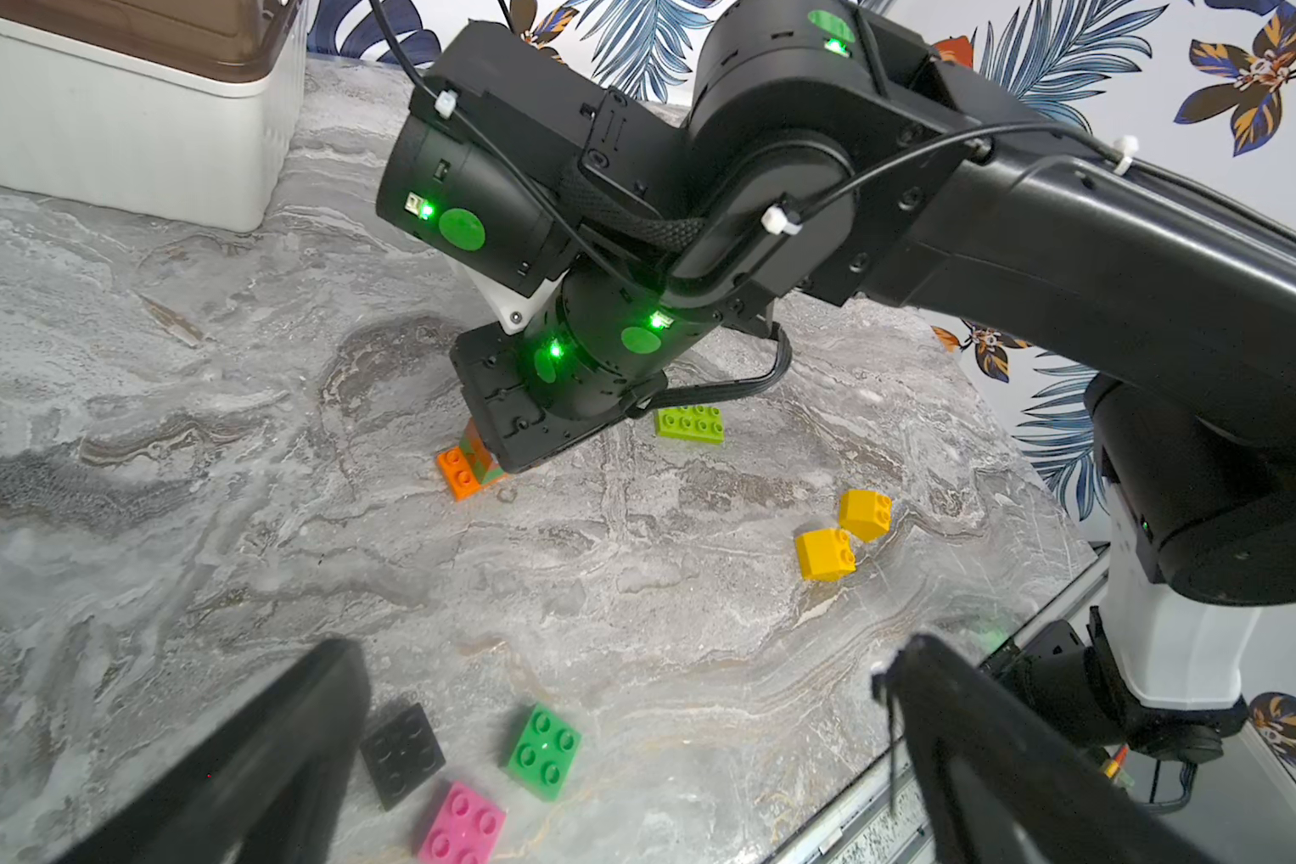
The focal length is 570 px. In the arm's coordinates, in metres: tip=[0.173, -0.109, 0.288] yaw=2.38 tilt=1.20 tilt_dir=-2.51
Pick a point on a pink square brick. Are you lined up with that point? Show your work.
Pink square brick: pixel (468, 826)
Going straight down, the gripper lands at: (412, 792)
Offset right in the picture ≈ 0.029 m
Offset up in the picture ≈ -0.012 m
Picture right, in the arm's axes = (cos(yaw), sin(yaw)) = (cos(2.38), sin(2.38)) = (-0.724, 0.690)
Picture up, in the arm's axes = (-sin(yaw), cos(yaw)) = (-0.690, -0.724)
Move = offset right · picture right + offset up · picture up = 0.029 · (-0.724, 0.690) + (-0.012) · (-0.690, -0.724) = (-0.013, 0.029) m
Target = tip + move = (0.173, -0.109) + (-0.013, 0.029) = (0.160, -0.080) m
Distance to move = √((-0.013)² + 0.029²) = 0.032 m
Lined up (within 0.02 m)? 0.032 ≥ 0.02, so no
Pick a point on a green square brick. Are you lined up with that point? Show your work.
Green square brick: pixel (547, 748)
Going straight down, the gripper lands at: (412, 792)
Offset right in the picture ≈ 0.067 m
Offset up in the picture ≈ 0.020 m
Picture right, in the arm's axes = (cos(yaw), sin(yaw)) = (cos(2.38), sin(2.38)) = (-0.724, 0.690)
Picture up, in the arm's axes = (-sin(yaw), cos(yaw)) = (-0.690, -0.724)
Move = offset right · picture right + offset up · picture up = 0.067 · (-0.724, 0.690) + 0.020 · (-0.690, -0.724) = (-0.062, 0.032) m
Target = tip + move = (0.173, -0.109) + (-0.062, 0.032) = (0.111, -0.077) m
Distance to move = √((-0.062)² + 0.032²) = 0.070 m
Lined up (within 0.02 m)? 0.070 ≥ 0.02, so no
